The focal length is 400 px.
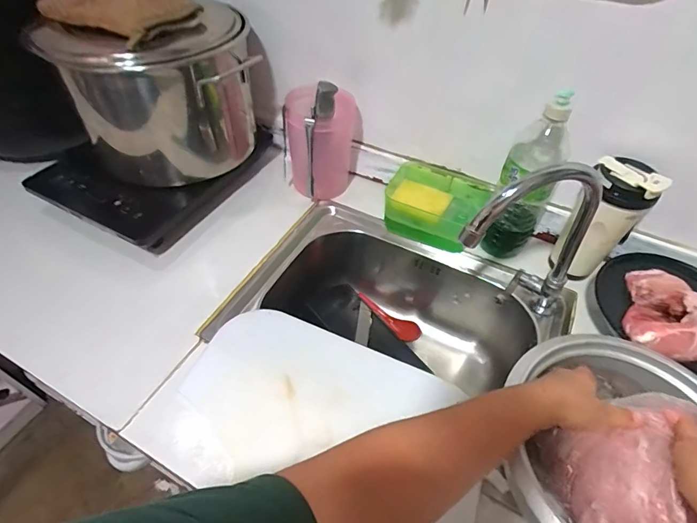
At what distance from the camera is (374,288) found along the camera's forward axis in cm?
81.3

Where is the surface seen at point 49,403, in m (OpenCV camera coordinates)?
(-0.974, 0.464, 1.312)

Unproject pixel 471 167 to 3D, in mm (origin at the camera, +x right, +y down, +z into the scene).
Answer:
(219, -167, 721)

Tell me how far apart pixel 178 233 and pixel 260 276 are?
0.539ft

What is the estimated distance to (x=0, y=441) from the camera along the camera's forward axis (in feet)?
4.053

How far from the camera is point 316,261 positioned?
694mm

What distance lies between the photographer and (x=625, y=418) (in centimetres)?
39.9

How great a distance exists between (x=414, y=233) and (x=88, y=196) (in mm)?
593

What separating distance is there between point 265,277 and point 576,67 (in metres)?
0.556

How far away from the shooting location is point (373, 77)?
0.648 m

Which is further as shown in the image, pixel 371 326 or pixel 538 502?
pixel 371 326

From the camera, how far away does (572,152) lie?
0.645 meters

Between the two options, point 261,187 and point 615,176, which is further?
point 261,187

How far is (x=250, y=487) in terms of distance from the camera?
257mm

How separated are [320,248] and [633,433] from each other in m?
0.478

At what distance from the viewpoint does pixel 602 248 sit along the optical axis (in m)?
0.580

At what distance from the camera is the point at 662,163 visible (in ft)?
1.907

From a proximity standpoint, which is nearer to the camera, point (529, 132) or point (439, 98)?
point (529, 132)

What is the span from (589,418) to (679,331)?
0.190 meters

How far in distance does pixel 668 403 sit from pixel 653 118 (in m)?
0.402

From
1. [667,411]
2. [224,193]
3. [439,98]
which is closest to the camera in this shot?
[667,411]

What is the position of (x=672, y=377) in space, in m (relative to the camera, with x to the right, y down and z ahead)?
(0.341, 0.122, 0.424)

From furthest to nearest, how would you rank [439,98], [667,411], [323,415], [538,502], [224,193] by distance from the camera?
[224,193] → [439,98] → [323,415] → [667,411] → [538,502]
